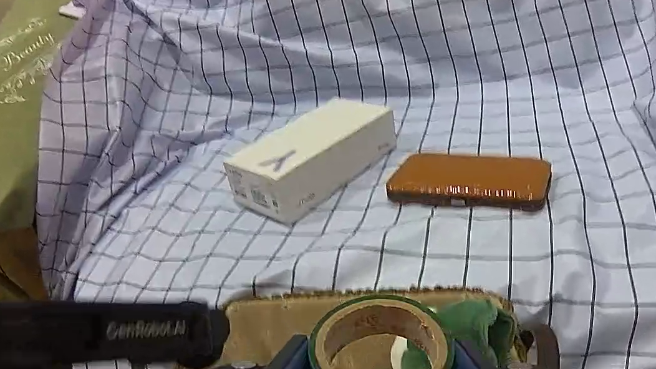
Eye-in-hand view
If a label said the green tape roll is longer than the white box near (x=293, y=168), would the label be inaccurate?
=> yes
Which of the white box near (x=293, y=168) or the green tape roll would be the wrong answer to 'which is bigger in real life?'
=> the green tape roll
